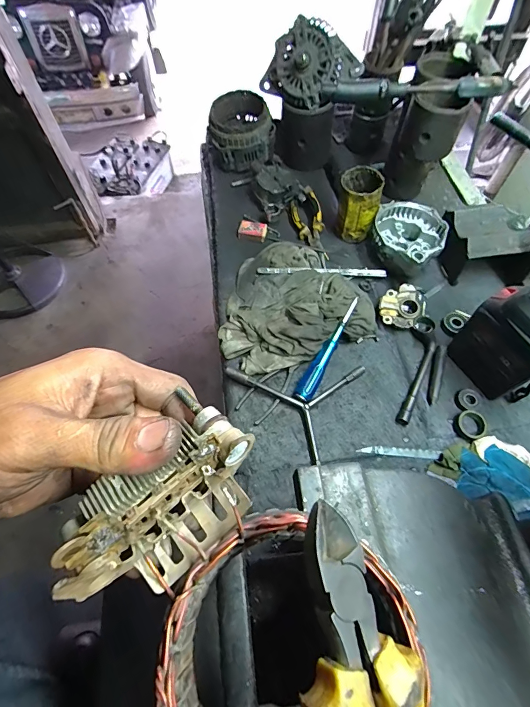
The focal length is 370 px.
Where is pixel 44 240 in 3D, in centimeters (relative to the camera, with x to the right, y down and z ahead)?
(-114.9, -58.9, 190.8)

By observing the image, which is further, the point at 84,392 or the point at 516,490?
the point at 516,490

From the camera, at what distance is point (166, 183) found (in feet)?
7.957

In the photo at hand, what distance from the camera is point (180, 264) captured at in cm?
183.1

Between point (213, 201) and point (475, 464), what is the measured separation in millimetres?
714

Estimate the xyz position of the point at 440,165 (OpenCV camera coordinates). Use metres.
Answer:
(0.385, -0.411, 0.801)

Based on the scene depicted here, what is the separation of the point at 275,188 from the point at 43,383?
68.4 cm

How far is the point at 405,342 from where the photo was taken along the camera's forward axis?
618 mm

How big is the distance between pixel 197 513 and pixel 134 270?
72.53 inches

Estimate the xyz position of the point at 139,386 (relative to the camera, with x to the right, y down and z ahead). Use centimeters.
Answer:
(-6.6, 1.7, 19.3)

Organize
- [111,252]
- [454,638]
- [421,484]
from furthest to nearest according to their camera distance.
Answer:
[111,252] > [421,484] > [454,638]

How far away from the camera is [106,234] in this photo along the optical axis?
1969mm

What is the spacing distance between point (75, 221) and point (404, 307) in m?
1.763

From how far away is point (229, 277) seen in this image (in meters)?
0.698

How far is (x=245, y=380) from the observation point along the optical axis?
0.559m

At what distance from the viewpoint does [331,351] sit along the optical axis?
1.898 ft

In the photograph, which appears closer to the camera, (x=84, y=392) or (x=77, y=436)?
(x=77, y=436)

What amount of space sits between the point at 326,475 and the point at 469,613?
0.378 feet

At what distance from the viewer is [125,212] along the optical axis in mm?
2080

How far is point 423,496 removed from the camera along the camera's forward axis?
258 millimetres

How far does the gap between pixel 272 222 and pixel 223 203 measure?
0.133 meters

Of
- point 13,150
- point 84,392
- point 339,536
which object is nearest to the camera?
point 339,536

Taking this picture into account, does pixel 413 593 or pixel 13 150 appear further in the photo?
pixel 13 150
